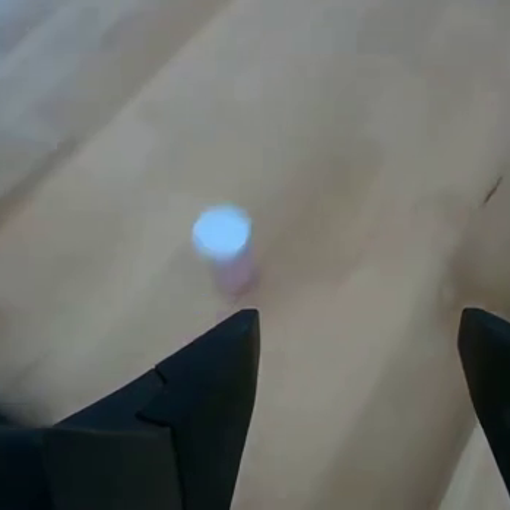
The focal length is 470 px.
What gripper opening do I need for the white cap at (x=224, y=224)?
Close to 2.7cm.
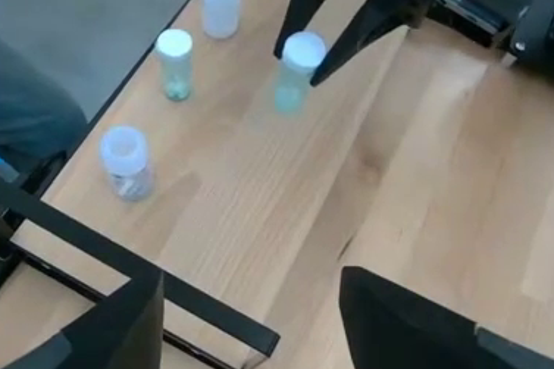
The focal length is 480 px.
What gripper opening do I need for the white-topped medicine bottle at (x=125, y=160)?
Close to 3.1cm.
